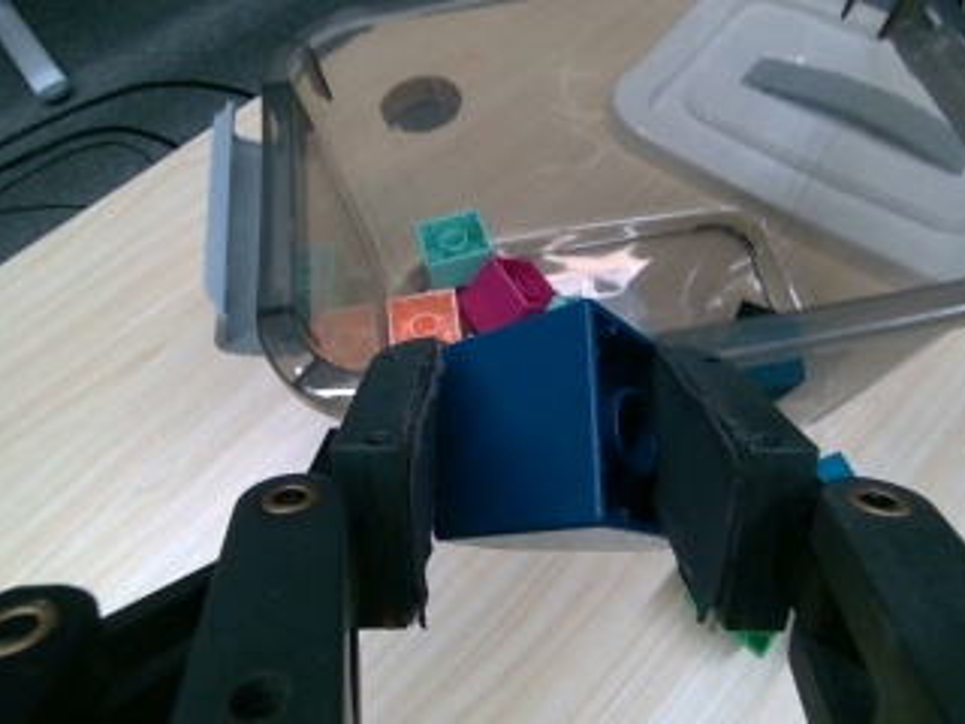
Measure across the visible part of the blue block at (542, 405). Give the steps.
Actual span ≈ 3.1 cm
Endpoints: (540, 316), (547, 533)
Apparent span = √((547 − 540)² + (533 − 316)²) = 217 px
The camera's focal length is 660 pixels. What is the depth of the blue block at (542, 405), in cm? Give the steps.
Depth = focal length × actual span / apparent span = 660 × 3.1 / 217 = 9.4 cm
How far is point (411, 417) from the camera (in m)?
0.083
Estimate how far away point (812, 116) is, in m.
0.360
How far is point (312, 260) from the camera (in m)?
0.208
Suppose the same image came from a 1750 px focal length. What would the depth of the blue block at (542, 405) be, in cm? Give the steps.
Depth = focal length × actual span / apparent span = 1750 × 3.1 / 217 = 25.0 cm
